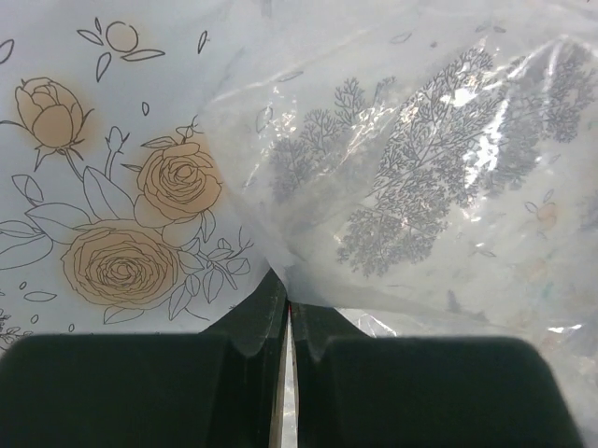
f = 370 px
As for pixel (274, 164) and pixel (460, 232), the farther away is pixel (460, 232).
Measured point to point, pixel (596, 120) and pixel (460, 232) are 71 mm apart.
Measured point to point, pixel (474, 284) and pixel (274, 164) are 124 mm apart.
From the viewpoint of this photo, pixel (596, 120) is 151 mm away.
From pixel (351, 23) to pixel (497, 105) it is 68 mm.
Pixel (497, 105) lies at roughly 136 mm from the camera.
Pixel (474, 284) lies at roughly 184 mm from the camera.
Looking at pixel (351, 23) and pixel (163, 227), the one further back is pixel (163, 227).
